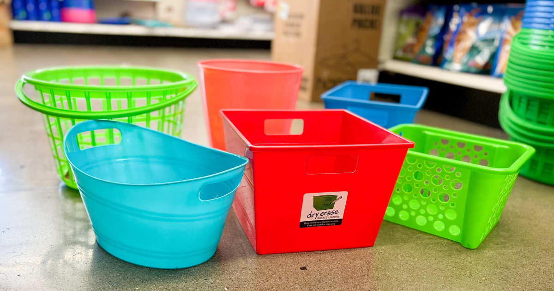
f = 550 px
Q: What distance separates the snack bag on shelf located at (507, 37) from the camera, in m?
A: 1.84
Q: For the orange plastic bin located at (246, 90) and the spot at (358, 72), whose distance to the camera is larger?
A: spot at (358, 72)
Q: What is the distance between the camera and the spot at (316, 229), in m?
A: 0.95
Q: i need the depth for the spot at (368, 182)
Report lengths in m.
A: 0.93
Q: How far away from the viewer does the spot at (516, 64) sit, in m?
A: 1.31
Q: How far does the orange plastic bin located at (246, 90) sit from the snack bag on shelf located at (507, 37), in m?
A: 1.06
